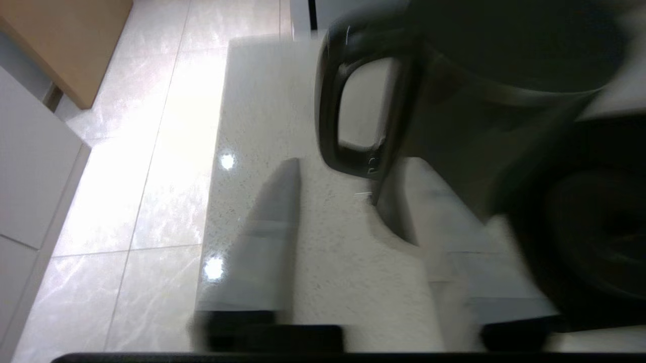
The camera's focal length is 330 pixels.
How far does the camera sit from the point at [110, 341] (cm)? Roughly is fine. That's 115cm.
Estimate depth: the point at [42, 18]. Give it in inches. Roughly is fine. 59in or so.
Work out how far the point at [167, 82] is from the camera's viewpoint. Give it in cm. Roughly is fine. Roughly 185cm.
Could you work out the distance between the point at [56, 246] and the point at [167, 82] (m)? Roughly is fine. About 1.00m, straight-line.
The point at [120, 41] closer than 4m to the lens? Yes.
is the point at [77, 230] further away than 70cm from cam Yes.
